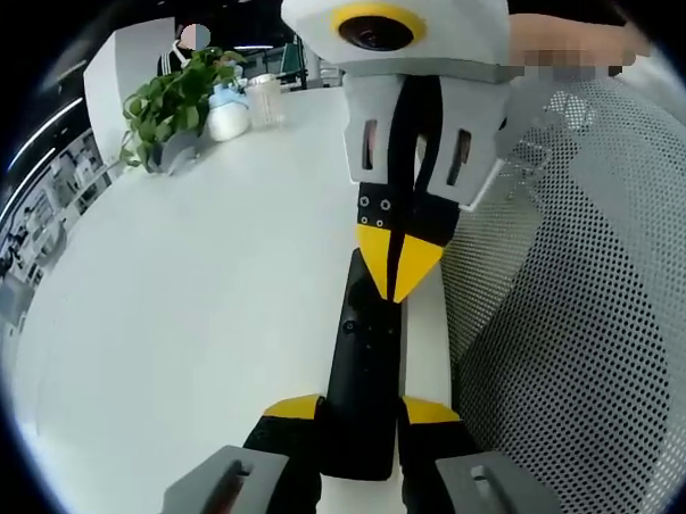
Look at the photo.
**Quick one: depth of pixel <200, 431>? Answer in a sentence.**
It's roughly 4.2 inches from the lens.

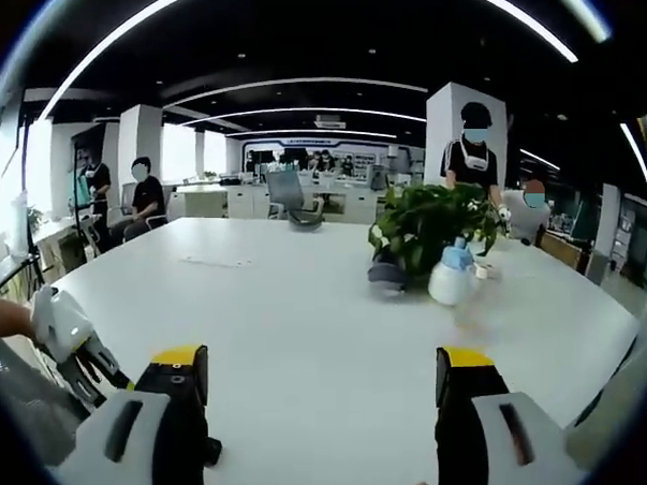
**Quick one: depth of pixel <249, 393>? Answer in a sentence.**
It's roughly 10.7 inches from the lens.

